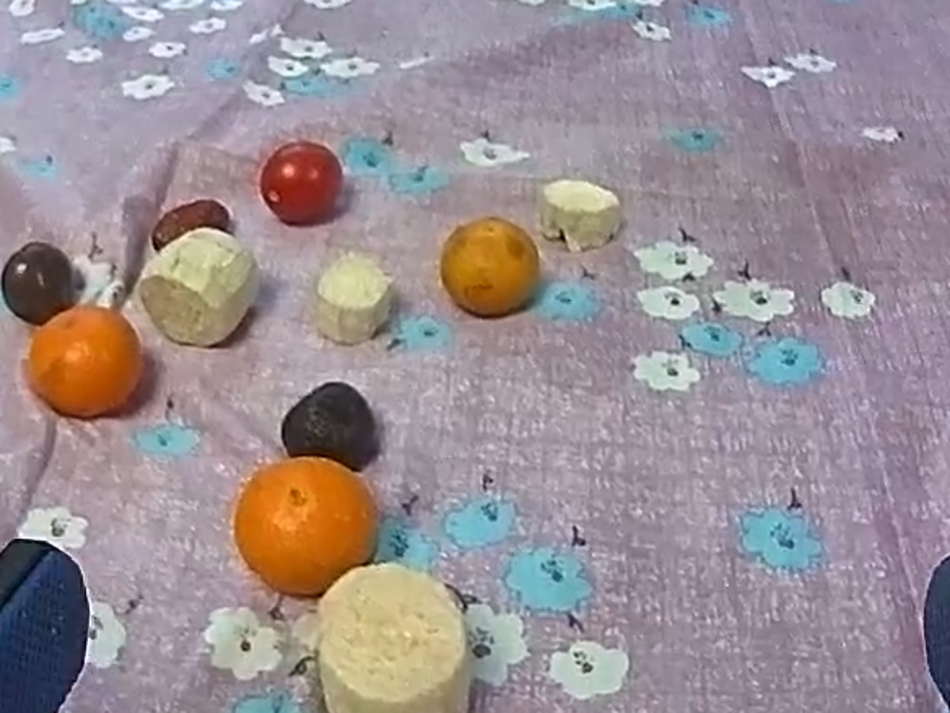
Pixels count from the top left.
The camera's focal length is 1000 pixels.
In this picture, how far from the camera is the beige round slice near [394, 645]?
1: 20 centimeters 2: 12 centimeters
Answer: 1
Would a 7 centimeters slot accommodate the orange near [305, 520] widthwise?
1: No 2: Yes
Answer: 2
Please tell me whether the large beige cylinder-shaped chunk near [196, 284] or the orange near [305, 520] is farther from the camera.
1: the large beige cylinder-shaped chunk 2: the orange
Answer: 1
